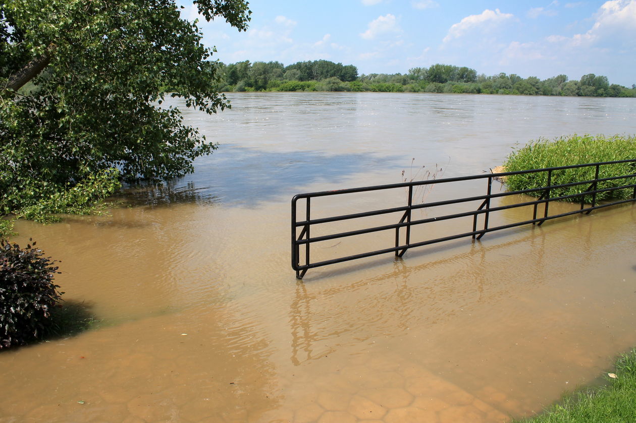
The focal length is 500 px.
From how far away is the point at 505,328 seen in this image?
5.46 metres

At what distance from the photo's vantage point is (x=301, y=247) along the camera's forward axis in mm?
8359

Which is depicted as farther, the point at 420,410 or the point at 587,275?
the point at 587,275

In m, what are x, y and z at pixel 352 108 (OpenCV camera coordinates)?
(3.73, -11.26, 55.12)

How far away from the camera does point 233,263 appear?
7.82 metres

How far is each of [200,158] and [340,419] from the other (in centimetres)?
1759

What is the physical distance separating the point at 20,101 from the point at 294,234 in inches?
302

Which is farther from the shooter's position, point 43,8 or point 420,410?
point 43,8

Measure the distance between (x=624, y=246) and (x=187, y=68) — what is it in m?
9.26

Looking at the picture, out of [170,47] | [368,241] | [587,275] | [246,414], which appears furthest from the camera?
[170,47]

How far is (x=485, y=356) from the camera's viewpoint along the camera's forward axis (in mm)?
4875

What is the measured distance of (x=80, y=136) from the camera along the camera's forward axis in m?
10.4

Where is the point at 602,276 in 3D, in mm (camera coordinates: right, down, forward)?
(4013, 910, 7098)

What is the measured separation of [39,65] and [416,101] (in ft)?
224

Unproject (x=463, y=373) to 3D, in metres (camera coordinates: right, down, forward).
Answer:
(1.32, 1.47, 4.57)

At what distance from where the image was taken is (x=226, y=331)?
5.46 meters

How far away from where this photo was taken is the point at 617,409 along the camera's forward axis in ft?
12.4

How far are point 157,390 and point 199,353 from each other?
2.30ft

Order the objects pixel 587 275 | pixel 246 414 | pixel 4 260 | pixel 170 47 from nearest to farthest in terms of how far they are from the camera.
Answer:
pixel 246 414 < pixel 4 260 < pixel 587 275 < pixel 170 47

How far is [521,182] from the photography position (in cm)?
1288

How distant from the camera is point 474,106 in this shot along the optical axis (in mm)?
64375

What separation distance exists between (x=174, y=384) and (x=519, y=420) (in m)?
2.85

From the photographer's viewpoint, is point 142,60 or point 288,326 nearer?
point 288,326
